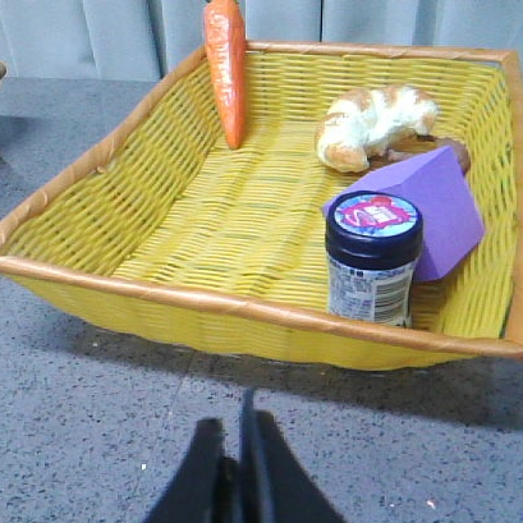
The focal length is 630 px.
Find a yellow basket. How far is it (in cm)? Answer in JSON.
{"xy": [205, 230], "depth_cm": 46.7}
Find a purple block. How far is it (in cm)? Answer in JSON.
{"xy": [434, 211], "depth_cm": 35.3}
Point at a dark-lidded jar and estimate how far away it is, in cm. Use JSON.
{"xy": [372, 256], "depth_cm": 30.4}
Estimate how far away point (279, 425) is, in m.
0.322
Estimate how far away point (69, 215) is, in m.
0.412
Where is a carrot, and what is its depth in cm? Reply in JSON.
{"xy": [226, 65], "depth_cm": 56.2}
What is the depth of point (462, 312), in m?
0.341
